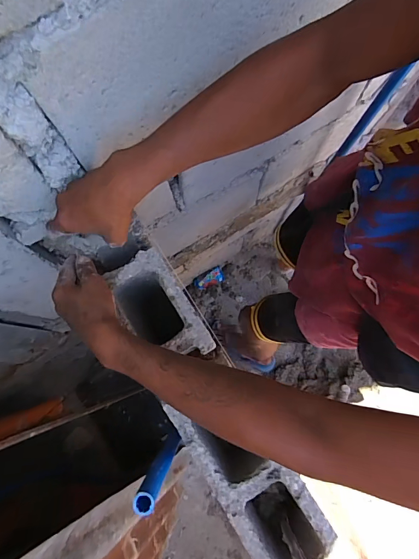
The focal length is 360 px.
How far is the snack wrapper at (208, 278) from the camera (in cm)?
130.6
